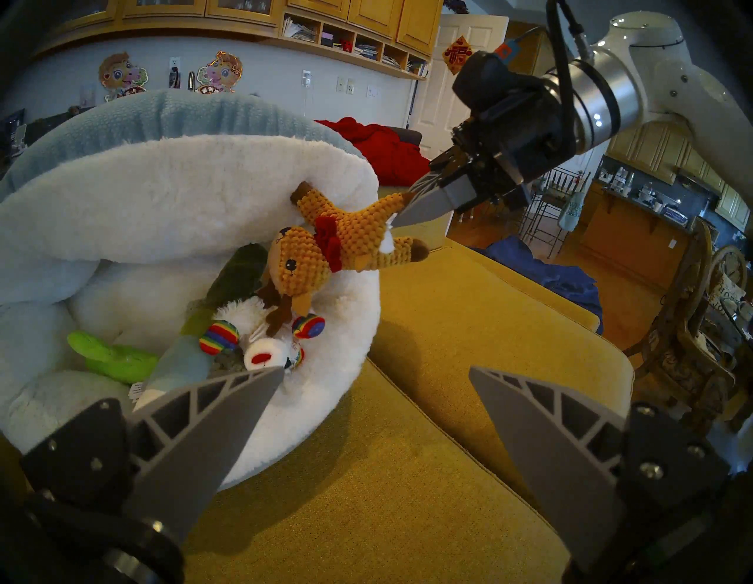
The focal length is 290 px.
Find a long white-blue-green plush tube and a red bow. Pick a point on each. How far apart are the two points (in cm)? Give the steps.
Long white-blue-green plush tube: pixel (179, 362), depth ~ 23.2 cm
Red bow: pixel (326, 249), depth ~ 26.0 cm
Difference across the image ~ 16.2 cm
Depth difference = 26.0 - 23.2 = 2.8 cm
Total distance = sqrt(difference across the image**2 + depth difference**2) = sqrt(16.2**2 + 2.8**2) = 16.4 cm
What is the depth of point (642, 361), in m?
1.394
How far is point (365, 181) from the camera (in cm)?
35.8
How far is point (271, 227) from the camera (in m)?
0.302
